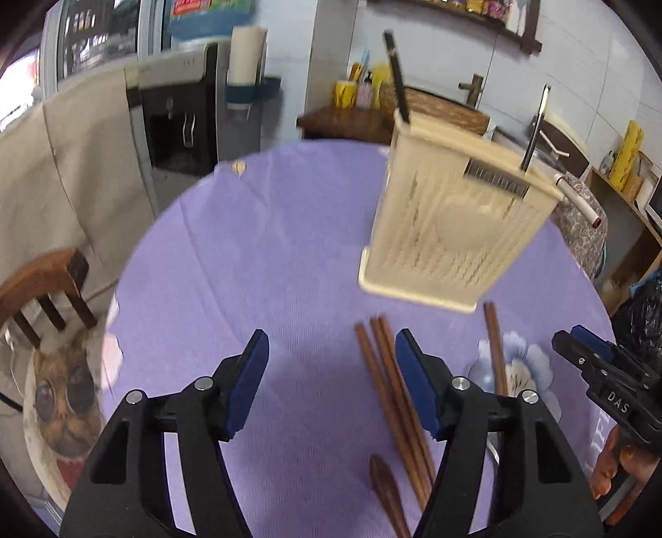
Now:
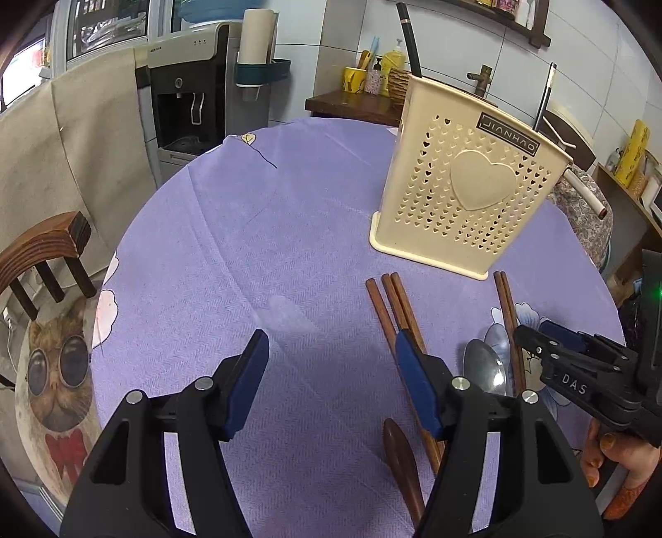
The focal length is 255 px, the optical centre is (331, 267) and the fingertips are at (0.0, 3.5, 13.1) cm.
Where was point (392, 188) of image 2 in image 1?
[379, 235]
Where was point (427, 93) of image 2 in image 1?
[413, 145]
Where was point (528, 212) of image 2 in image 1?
[516, 248]
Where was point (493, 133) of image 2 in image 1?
[482, 178]
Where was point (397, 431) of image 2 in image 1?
[381, 464]
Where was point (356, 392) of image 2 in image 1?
[344, 429]
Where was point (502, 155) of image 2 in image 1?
[491, 198]
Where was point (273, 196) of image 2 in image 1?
[264, 235]
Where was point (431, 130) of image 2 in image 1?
[418, 180]
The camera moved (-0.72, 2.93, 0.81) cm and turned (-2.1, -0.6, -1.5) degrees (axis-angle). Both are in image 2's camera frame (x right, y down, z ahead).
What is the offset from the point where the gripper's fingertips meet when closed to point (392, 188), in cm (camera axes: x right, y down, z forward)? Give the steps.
Match in image 1: (379, 235)
Lens distortion: too large to triangulate
Estimated depth ≈ 18.9 cm
Right of the camera ≈ 4.8 cm
Down from the camera ≈ -6.1 cm
Offset = (right, down, depth) - fingertips = (4.8, -6.1, 18.9) - (0.0, 3.5, 13.1) = (4.8, -9.6, 5.8) cm
Between the fingers? no
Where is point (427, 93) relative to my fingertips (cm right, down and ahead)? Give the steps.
Match in image 1: (413, 145)
Lens distortion: too large to triangulate
Estimated depth ≈ 12.5 cm
Right of the camera ≈ 6.1 cm
Down from the camera ≈ -11.0 cm
Offset = (right, down, depth) - fingertips = (6.1, -11.0, 12.5) - (0.0, 3.5, 13.1) = (6.1, -14.5, -0.6) cm
Between the fingers? no
